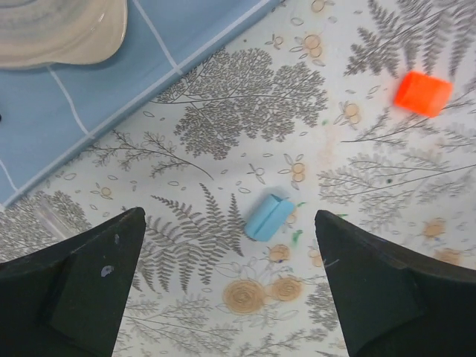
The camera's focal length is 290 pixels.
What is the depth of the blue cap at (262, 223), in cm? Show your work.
Real span ≈ 4.4 cm
Edge pixels: (251, 237), (284, 199)
Apparent span = √((284 - 251)² + (237 - 199)²) = 50 px
Depth = focal length · real span / apparent span = 290 · 4.4 / 50 = 25.5 cm
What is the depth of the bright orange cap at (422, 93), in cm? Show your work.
Real span ≈ 3.4 cm
Edge pixels: (400, 86), (446, 102)
Apparent span = √((446 - 400)² + (102 - 86)²) = 49 px
Depth = focal length · real span / apparent span = 290 · 3.4 / 49 = 20.1 cm
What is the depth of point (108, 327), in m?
0.109
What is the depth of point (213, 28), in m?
0.193
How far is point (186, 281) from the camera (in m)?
0.274
